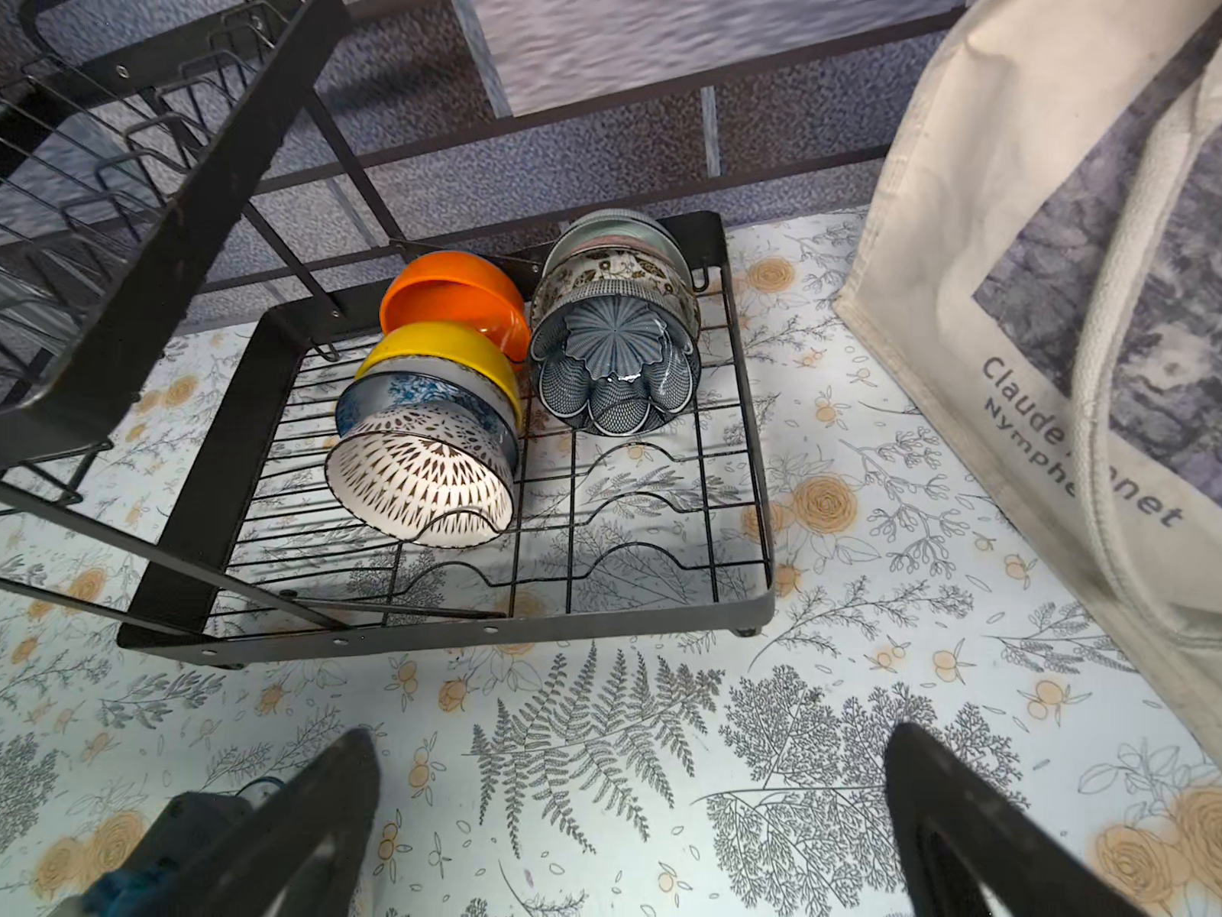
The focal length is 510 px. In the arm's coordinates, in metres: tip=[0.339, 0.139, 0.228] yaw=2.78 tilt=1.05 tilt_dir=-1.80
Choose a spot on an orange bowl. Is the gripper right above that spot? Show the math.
Orange bowl: at (454, 296)
Going straight down, the gripper lands at: (722, 794)
Gap right in the picture ≈ -0.162 m
Gap up in the picture ≈ 0.293 m
Picture right, in the arm's axes = (cos(yaw), sin(yaw)) = (cos(2.78), sin(2.78)) = (-0.935, 0.354)
Picture up, in the arm's axes = (-sin(yaw), cos(yaw)) = (-0.354, -0.935)
Move = gap right × picture right + gap up × picture up = -0.162 × (-0.935, 0.354) + 0.293 × (-0.354, -0.935) = (0.048, -0.331) m
Target = tip + move = (0.339, 0.139) + (0.048, -0.331) = (0.387, -0.192) m
Length of the move = √(0.048² + (-0.331)²) = 0.334 m
Lined up (within 0.02 m)? 0.334 ≥ 0.02, so no
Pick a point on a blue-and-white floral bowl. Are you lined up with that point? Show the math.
Blue-and-white floral bowl: at (410, 396)
Going straight down, the gripper lands at: (722, 794)
Gap right in the picture ≈ -0.156 m
Gap up in the picture ≈ 0.186 m
Picture right, in the arm's axes = (cos(yaw), sin(yaw)) = (cos(2.78), sin(2.78)) = (-0.935, 0.354)
Picture up, in the arm's axes = (-sin(yaw), cos(yaw)) = (-0.354, -0.935)
Move = gap right × picture right + gap up × picture up = -0.156 × (-0.935, 0.354) + 0.186 × (-0.354, -0.935) = (0.080, -0.229) m
Target = tip + move = (0.339, 0.139) + (0.080, -0.229) = (0.419, -0.090) m
Length of the move = √(0.080² + (-0.229)²) = 0.243 m
Lined up (within 0.02 m)? 0.243 ≥ 0.02, so no
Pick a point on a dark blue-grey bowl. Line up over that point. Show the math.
Dark blue-grey bowl: at (614, 365)
Going straight down, the gripper lands at: (722, 794)
Gap right in the picture ≈ -0.053 m
Gap up in the picture ≈ 0.260 m
Picture right, in the arm's axes = (cos(yaw), sin(yaw)) = (cos(2.78), sin(2.78)) = (-0.935, 0.354)
Picture up, in the arm's axes = (-sin(yaw), cos(yaw)) = (-0.354, -0.935)
Move = gap right × picture right + gap up × picture up = -0.053 × (-0.935, 0.354) + 0.260 × (-0.354, -0.935) = (-0.042, -0.262) m
Target = tip + move = (0.339, 0.139) + (-0.042, -0.262) = (0.297, -0.123) m
Length of the move = √((-0.042)² + (-0.262)²) = 0.265 m
Lined up to begin with (within 0.02 m)? 0.265 ≥ 0.02, so no
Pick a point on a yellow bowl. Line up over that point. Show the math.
Yellow bowl: at (443, 349)
Going straight down, the gripper lands at: (722, 794)
Gap right in the picture ≈ -0.145 m
Gap up in the picture ≈ 0.223 m
Picture right, in the arm's axes = (cos(yaw), sin(yaw)) = (cos(2.78), sin(2.78)) = (-0.935, 0.354)
Picture up, in the arm's axes = (-sin(yaw), cos(yaw)) = (-0.354, -0.935)
Move = gap right × picture right + gap up × picture up = -0.145 × (-0.935, 0.354) + 0.223 × (-0.354, -0.935) = (0.057, -0.260) m
Target = tip + move = (0.339, 0.139) + (0.057, -0.260) = (0.396, -0.121) m
Length of the move = √(0.057² + (-0.260)²) = 0.266 m
Lined up to begin with (within 0.02 m)? 0.266 ≥ 0.02, so no
